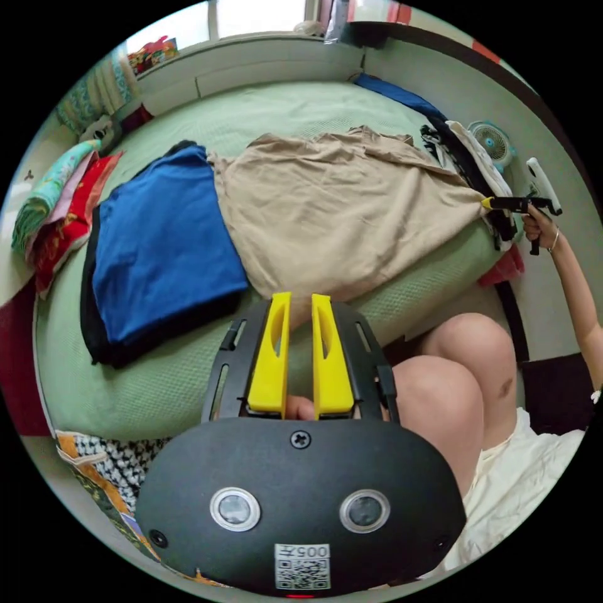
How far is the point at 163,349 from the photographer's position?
16.1cm

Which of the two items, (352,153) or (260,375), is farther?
(352,153)

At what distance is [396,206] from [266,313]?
24.8 centimetres

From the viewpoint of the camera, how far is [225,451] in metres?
0.04

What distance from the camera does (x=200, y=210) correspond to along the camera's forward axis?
0.17m

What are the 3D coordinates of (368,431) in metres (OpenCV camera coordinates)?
(0.021, 0.042, 0.048)

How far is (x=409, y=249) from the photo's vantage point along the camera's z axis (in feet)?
0.66

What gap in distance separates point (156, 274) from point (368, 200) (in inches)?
11.17

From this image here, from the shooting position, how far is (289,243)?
18.9 centimetres

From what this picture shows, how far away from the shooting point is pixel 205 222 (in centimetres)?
16.7

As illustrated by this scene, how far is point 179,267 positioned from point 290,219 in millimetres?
137

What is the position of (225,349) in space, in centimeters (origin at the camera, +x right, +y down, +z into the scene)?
(-3.9, 2.1, 8.1)

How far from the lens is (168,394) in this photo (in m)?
0.15

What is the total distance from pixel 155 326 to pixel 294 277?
158mm

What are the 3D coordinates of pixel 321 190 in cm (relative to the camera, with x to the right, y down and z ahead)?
(2.3, -16.0, 21.4)

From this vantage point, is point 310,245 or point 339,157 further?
point 339,157

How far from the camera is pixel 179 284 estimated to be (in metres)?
0.15

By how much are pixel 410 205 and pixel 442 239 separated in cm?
7.3

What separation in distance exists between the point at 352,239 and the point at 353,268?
0.125 ft

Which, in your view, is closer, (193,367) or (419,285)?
(193,367)

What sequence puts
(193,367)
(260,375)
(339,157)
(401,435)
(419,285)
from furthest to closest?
(339,157)
(419,285)
(193,367)
(260,375)
(401,435)

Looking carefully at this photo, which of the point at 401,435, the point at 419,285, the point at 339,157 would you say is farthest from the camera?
the point at 339,157

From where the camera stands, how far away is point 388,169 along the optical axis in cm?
23.7
